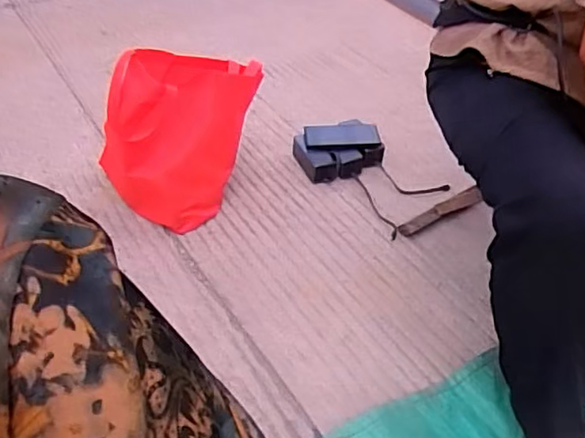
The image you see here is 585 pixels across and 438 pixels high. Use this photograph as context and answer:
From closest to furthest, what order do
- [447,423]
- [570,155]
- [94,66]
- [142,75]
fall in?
[570,155]
[447,423]
[142,75]
[94,66]

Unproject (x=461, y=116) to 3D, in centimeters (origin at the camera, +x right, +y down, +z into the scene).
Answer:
(24.6, -15.0, 90.4)

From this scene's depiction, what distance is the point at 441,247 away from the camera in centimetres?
121.9

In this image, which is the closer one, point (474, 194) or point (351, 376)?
point (351, 376)

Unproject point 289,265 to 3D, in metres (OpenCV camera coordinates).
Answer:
(-0.006, 0.089, 1.165)

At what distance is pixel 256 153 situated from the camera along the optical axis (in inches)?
56.55

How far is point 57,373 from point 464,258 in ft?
3.639

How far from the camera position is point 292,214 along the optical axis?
1277 mm

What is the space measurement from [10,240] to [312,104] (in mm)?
1493

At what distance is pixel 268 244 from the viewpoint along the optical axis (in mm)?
1205

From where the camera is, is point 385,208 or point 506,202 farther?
point 385,208

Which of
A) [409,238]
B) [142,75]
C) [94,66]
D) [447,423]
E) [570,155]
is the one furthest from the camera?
[94,66]

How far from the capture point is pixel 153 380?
0.635ft

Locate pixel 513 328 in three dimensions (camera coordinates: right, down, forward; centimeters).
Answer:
(26.1, 13.0, 73.4)

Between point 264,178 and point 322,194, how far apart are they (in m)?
0.140

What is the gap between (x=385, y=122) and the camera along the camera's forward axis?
62.83 inches

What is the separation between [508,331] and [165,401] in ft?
2.048

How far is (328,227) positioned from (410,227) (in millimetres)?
166

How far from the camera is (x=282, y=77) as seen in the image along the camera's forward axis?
1758mm

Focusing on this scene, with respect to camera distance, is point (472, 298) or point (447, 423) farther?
point (472, 298)

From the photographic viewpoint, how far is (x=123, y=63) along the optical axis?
1.046 meters

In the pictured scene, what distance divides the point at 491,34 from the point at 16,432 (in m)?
0.865

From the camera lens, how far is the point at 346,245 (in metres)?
1.219
